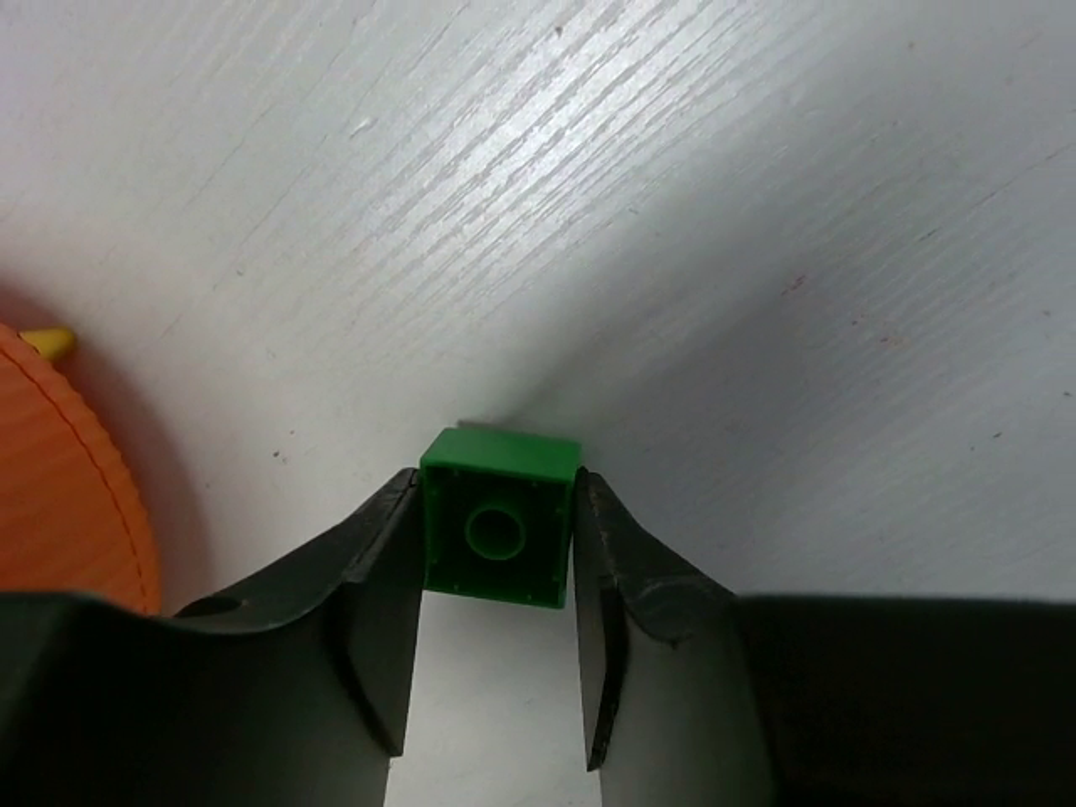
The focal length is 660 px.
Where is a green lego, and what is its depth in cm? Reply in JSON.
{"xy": [495, 486], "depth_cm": 14.0}
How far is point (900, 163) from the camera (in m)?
0.122
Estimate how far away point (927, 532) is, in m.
0.144
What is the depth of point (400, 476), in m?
0.138
